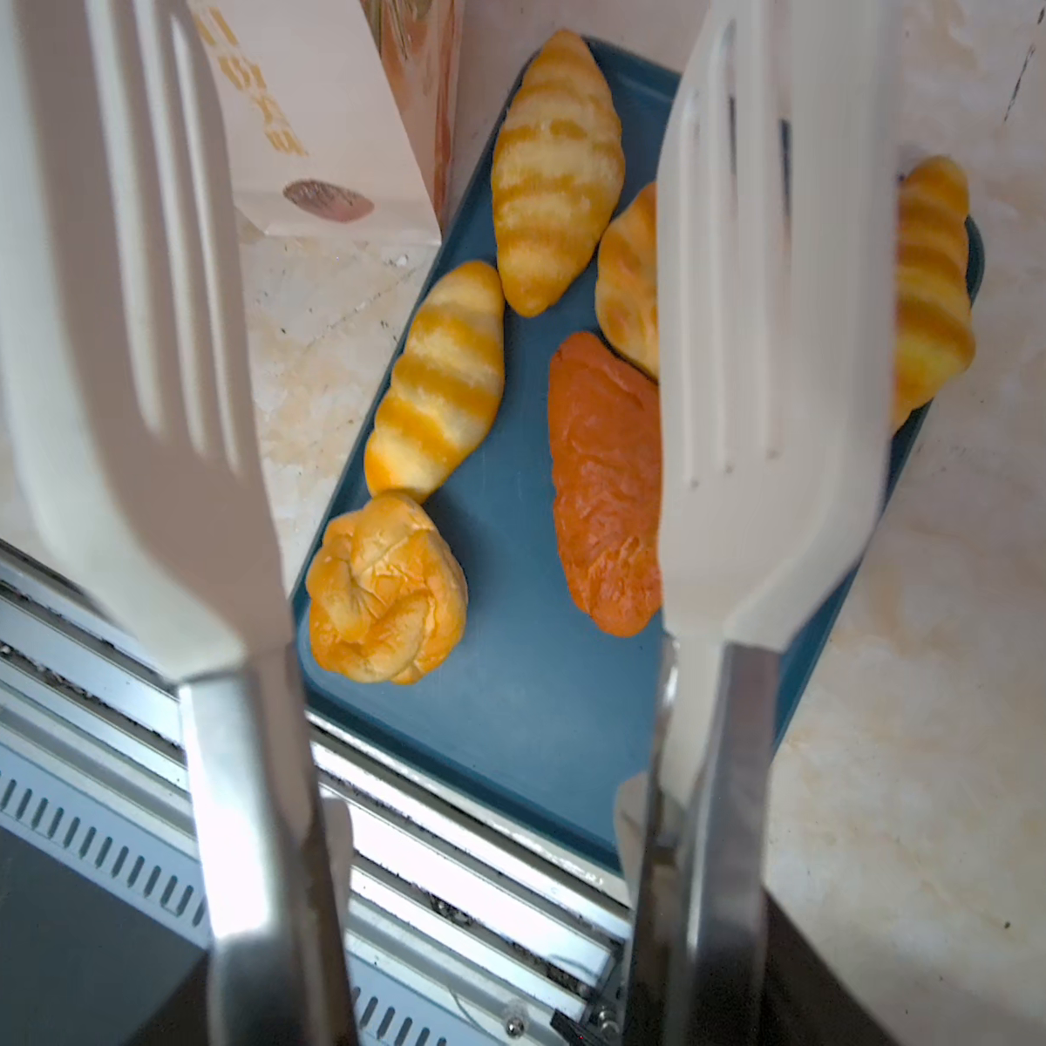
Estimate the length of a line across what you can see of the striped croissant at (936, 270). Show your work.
Real size ≈ 11.5 cm
Endpoints: (933, 395), (940, 156)
Size in pixels = √((940 − 933)² + (395 − 156)²) = 239 px
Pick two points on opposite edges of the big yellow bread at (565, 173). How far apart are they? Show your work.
Real size ≈ 6.6 cm
Endpoints: (492, 173), (623, 173)
Size in pixels = 623 − 492 = 131 px
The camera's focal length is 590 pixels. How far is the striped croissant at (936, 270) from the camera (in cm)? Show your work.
Distance from the camera = focal length × real size ÷ size in pixels = 590 × 11.5 ÷ 239 = 28.4 cm
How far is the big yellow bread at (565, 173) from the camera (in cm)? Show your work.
Distance from the camera = focal length × real size ÷ size in pixels = 590 × 6.6 ÷ 131 = 29.7 cm
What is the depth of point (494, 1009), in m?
0.324
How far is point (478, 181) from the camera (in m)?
0.330
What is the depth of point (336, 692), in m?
0.332
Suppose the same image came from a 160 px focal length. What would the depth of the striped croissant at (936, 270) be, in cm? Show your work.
Distance from the camera = focal length × real size ÷ size in pixels = 160 × 11.5 ÷ 239 = 7.7 cm
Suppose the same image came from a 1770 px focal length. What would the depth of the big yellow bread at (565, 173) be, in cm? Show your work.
Distance from the camera = focal length × real size ÷ size in pixels = 1770 × 6.6 ÷ 131 = 89.2 cm
